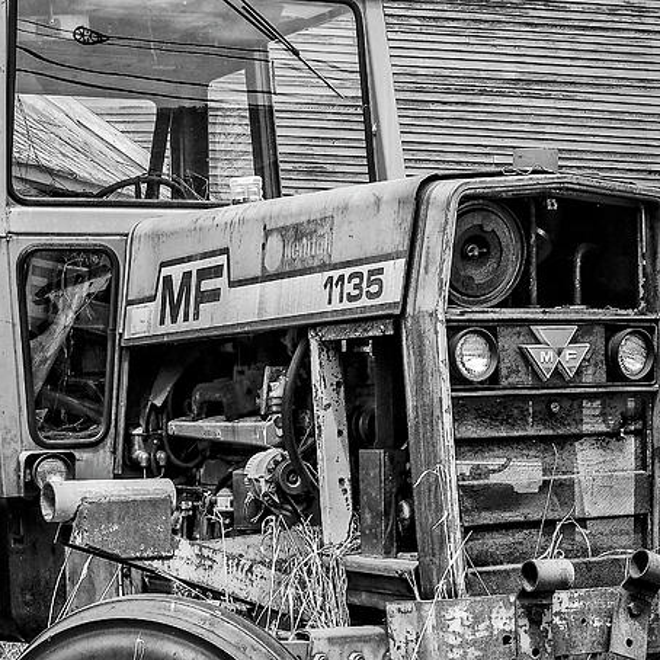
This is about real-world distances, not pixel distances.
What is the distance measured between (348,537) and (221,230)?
3.15 ft

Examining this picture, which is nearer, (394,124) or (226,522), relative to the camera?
(226,522)

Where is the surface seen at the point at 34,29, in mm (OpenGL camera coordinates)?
(-870, 881, -4745)

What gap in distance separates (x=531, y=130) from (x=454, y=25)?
1.29 metres

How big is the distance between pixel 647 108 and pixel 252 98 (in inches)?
478

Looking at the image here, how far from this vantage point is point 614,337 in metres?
4.25

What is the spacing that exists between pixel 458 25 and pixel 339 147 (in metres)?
10.9

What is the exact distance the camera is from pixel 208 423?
14.6ft

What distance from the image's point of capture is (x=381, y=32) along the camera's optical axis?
538cm

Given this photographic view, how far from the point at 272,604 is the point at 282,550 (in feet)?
0.49

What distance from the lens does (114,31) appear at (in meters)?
4.90

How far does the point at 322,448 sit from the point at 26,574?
1.35 m

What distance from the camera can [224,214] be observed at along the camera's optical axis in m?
4.46

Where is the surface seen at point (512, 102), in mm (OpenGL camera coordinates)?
(1809, 2256, -16290)

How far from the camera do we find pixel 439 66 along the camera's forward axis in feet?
52.8

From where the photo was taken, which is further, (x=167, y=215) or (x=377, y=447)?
(x=167, y=215)

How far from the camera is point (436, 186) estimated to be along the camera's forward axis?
389 cm

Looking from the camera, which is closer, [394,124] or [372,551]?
[372,551]

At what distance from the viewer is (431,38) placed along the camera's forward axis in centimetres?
1609

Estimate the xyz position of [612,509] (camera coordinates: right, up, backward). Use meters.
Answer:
(0.74, -0.47, -4.22)

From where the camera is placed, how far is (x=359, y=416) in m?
4.07
